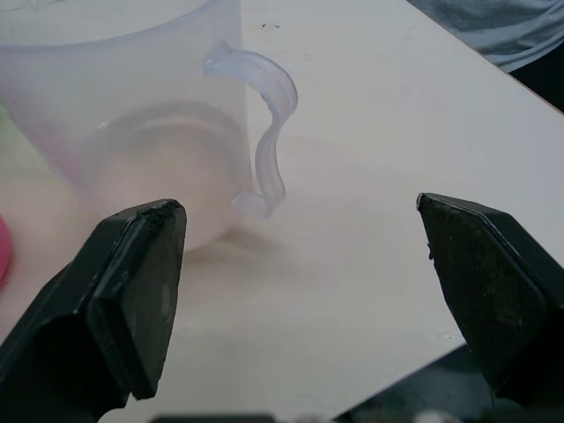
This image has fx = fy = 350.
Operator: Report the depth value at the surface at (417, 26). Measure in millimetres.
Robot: 395
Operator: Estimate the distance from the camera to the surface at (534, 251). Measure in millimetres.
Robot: 62
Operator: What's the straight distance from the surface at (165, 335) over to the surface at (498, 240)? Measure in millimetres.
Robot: 69
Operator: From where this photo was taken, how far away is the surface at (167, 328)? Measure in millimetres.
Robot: 74
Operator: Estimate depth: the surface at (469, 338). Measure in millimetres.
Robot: 74
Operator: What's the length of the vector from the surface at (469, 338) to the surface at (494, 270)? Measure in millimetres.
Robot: 18
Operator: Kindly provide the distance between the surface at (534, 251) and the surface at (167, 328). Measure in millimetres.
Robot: 74
